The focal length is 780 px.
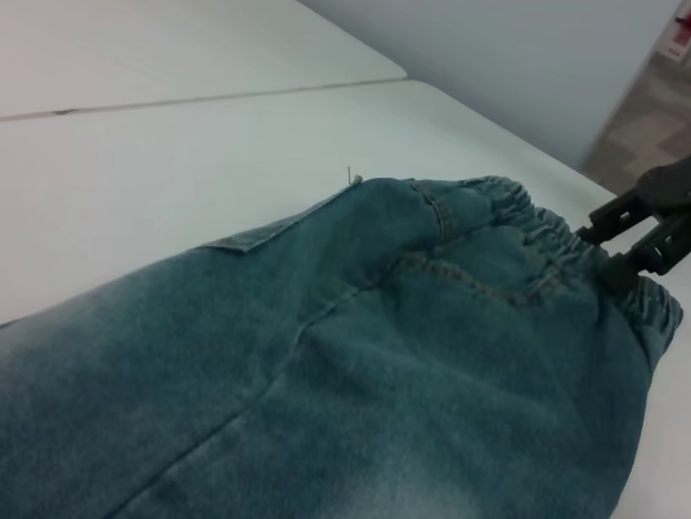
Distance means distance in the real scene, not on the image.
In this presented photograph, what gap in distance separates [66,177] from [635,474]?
31.5 centimetres

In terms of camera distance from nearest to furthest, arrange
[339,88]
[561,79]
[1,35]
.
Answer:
[1,35] < [339,88] < [561,79]

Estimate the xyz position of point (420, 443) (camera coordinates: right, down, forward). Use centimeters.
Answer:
(2.9, 7.3, 31.3)

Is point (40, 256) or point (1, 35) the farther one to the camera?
point (1, 35)

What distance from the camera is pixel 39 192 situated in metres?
0.375

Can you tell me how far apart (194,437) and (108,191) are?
171mm

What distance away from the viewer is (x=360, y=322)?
37.0 cm

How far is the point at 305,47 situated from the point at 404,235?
1.253 ft

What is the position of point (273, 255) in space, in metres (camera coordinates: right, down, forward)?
(-0.034, -0.002, 0.374)

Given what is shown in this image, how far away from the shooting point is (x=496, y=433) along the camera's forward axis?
338 mm

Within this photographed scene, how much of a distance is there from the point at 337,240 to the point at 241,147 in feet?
0.450

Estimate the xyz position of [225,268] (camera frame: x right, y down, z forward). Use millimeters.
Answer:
(-54, 4, 351)

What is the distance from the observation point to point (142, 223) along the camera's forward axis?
1.274ft

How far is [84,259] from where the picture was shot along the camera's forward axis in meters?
0.346

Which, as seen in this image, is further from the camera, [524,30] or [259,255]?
[524,30]

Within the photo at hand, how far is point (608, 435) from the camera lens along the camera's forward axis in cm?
37.8

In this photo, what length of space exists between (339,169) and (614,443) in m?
0.261

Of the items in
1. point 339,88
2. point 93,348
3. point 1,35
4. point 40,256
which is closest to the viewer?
point 93,348

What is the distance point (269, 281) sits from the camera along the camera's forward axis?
1.178ft

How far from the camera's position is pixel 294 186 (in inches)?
19.48

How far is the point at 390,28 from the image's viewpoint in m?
0.888

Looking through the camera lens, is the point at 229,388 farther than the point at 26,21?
No

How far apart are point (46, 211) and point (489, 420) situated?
0.222m
